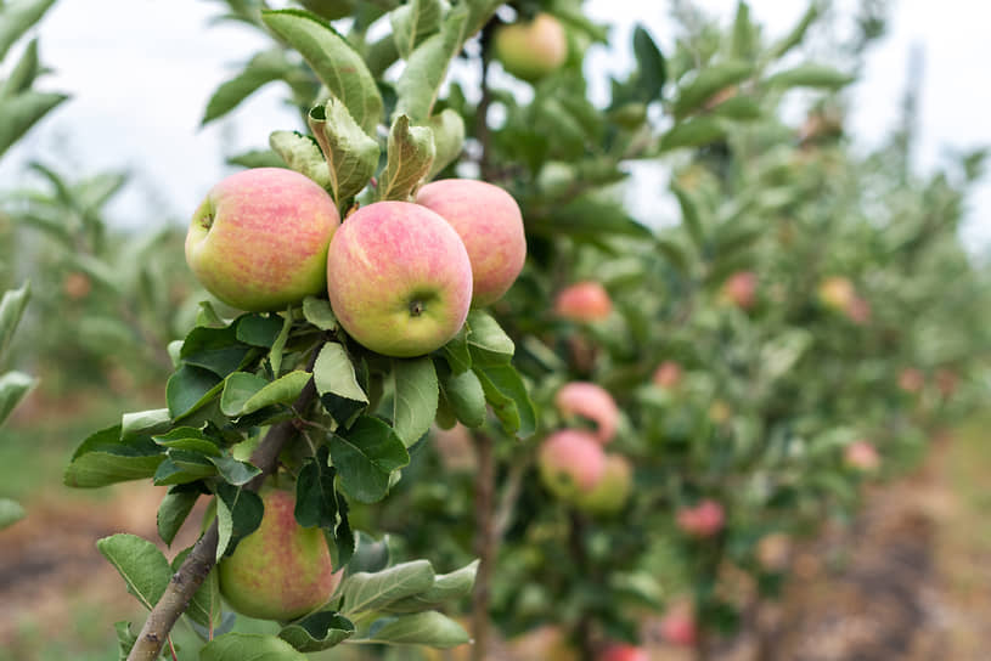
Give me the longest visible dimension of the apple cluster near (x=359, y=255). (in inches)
6.9 in.
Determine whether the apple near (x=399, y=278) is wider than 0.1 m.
No.
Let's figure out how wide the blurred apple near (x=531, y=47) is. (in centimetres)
6.0 cm.
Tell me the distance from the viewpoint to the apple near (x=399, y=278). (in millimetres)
558 mm.
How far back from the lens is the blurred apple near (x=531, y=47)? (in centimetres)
90.9 cm.
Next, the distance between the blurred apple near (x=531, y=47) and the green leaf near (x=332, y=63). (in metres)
0.341 m.
